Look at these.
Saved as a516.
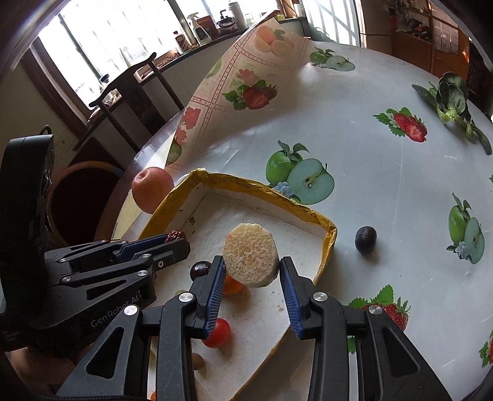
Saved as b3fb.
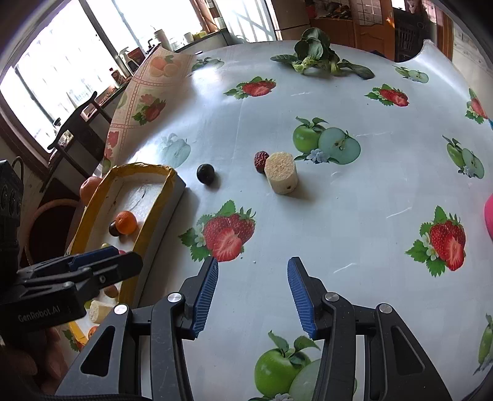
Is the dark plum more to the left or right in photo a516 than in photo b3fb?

right

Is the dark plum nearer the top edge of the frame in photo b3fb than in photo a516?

yes

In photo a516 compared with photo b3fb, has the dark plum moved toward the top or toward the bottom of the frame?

toward the bottom

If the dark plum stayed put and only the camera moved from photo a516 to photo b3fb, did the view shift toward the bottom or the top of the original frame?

the bottom

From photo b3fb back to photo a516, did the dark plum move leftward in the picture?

no

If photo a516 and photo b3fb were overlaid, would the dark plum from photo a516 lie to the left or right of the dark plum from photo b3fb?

right

